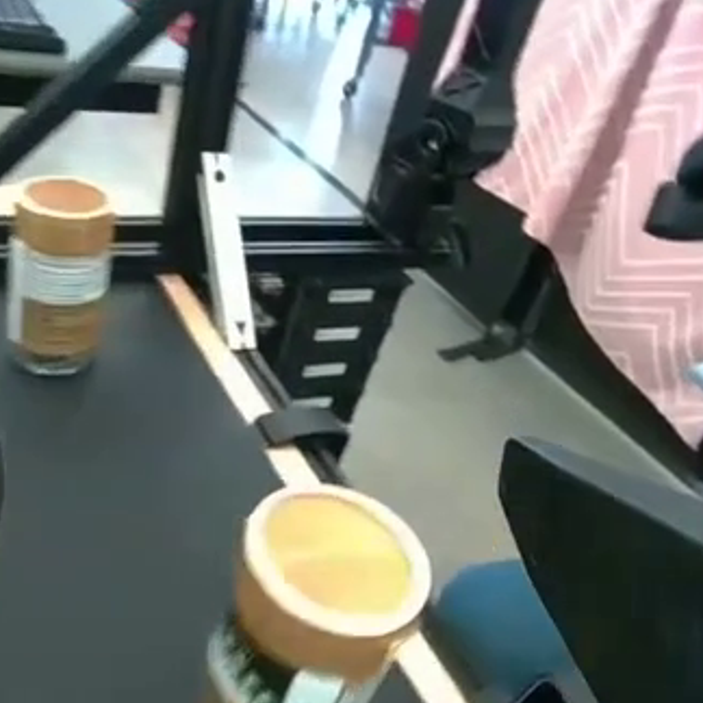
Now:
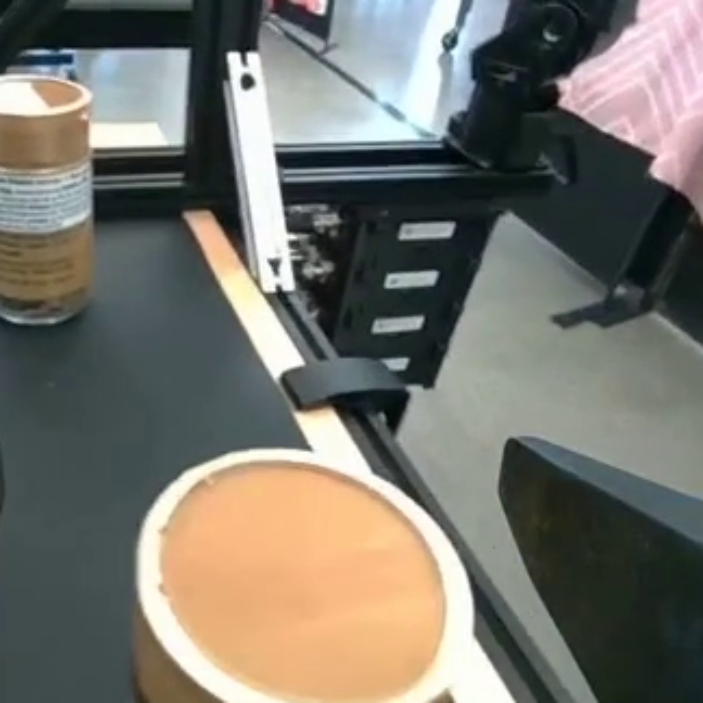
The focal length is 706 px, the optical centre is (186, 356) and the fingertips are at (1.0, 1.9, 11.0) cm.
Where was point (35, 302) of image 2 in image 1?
[58, 357]
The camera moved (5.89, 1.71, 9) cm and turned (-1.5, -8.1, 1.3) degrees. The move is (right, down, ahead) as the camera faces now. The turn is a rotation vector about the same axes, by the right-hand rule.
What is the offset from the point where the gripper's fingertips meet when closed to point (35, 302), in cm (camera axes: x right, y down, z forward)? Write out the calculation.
Match in image 1: (58, 357)
Lens distortion: small
Corrected for the turn = (58, 357) rotated by (1.5, 8.1, -1.3) degrees = (159, 340)
Shift in x = 159 - 35 = 124 px
Pixels from centre = 159 - 186 = -27 px
Depth = (focal length * move right - pixels from centre * move ahead) / shift = (706 * 5.89 - (-27) * 9) / 124 = (4158.34 - (-243)) / 124 = 4401.34 / 124 = 35.5 cm
Right of the camera = (x - centre x) * depth / focal length = (35 - 186) * 35.5 / 706 = -7.6 cm
Down from the camera = (y - centre y) * depth / focal length = (302 - 356) * 35.5 / 706 = -2.7 cm
From the fingertips = (right, down, depth) - fingertips = (-7.6, -2.7, 35.5) - (1.0, 1.9, 11.0) = (-8.6, -4.6, 24.5) cm
Between the fingers? no
